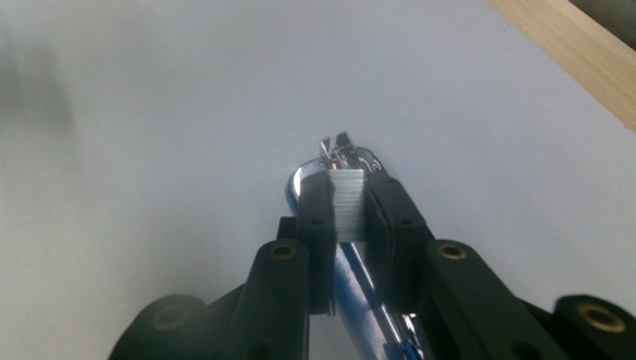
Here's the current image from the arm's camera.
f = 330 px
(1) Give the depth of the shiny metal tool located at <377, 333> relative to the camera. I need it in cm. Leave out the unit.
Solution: 14.9
